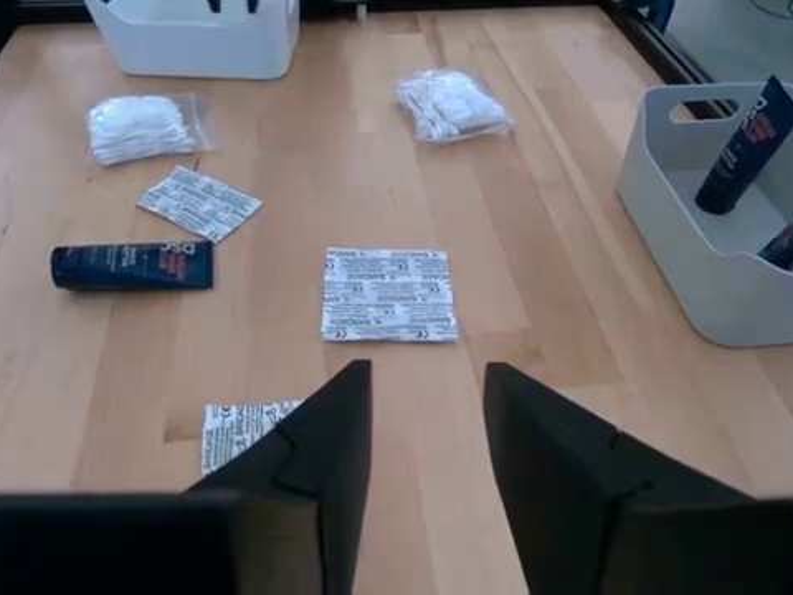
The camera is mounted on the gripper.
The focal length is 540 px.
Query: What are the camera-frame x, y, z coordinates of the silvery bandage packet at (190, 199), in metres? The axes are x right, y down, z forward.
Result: [-0.155, -0.079, 0.434]
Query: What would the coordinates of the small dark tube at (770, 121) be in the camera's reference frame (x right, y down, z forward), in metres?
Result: [0.269, -0.121, 0.368]
